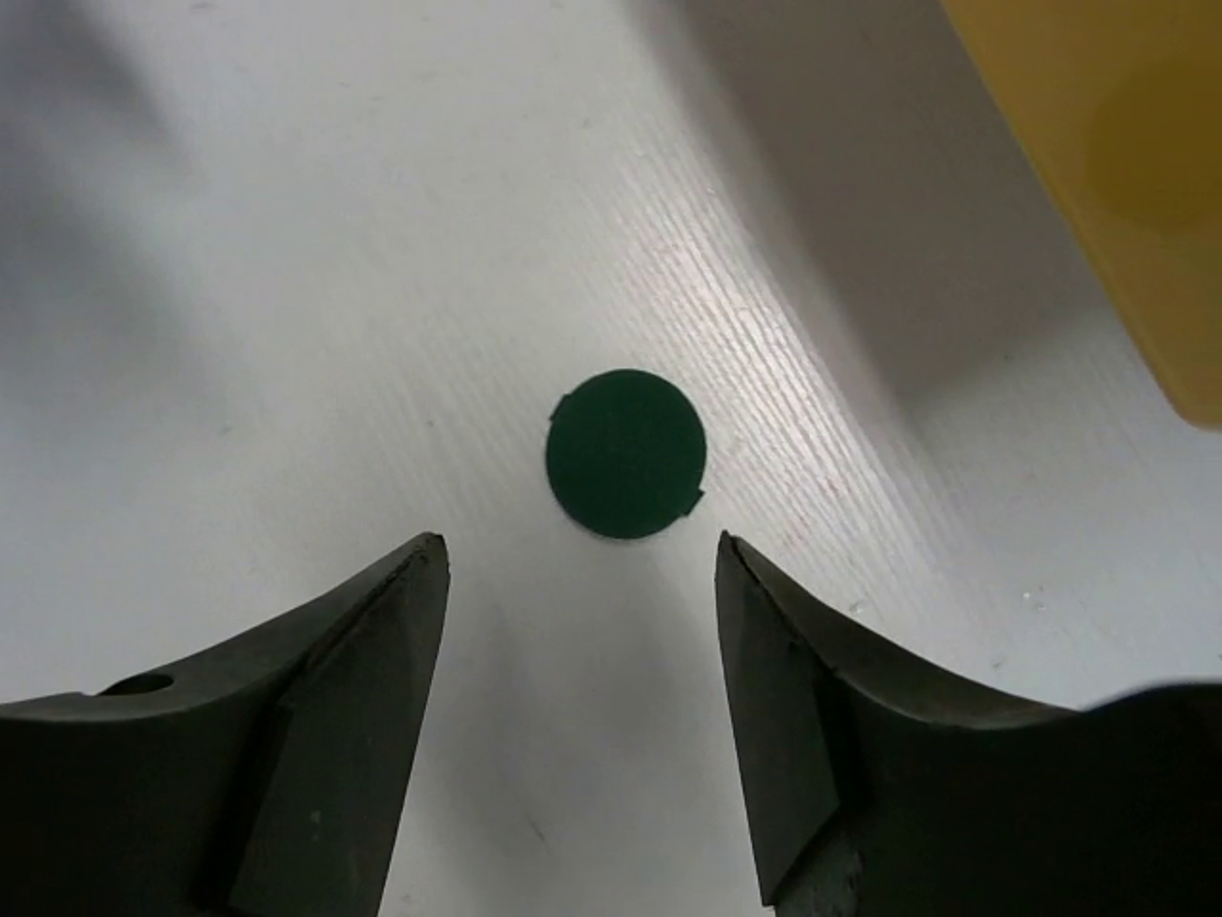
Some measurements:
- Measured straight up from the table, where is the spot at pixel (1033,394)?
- It's 0 millimeters up.
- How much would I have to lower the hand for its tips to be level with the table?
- The tips are 95 millimeters up.
